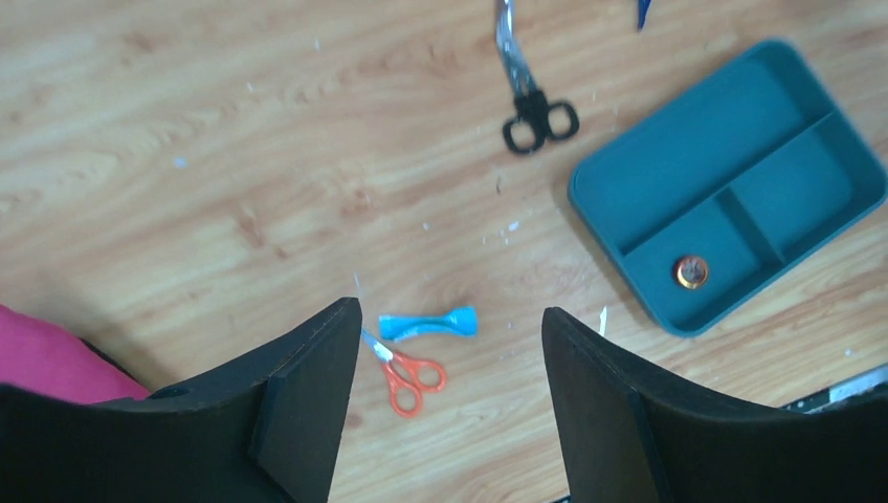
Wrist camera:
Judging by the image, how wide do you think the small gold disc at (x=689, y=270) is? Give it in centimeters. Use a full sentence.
The width of the small gold disc at (x=689, y=270) is 2.9 centimeters.
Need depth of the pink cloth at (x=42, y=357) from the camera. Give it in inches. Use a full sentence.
The camera is separated from the pink cloth at (x=42, y=357) by 11.7 inches.
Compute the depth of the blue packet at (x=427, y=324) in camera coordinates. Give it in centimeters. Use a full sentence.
The blue packet at (x=427, y=324) has a depth from the camera of 34.9 centimeters.
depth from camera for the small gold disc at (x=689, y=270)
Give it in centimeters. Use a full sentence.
The small gold disc at (x=689, y=270) is at a depth of 35.7 centimeters.
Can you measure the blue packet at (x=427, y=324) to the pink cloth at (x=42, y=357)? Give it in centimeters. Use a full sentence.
The distance from the blue packet at (x=427, y=324) to the pink cloth at (x=42, y=357) is 25.9 centimeters.
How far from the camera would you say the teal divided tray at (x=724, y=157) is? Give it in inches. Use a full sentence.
In this image, the depth of the teal divided tray at (x=724, y=157) is roughly 14.6 inches.
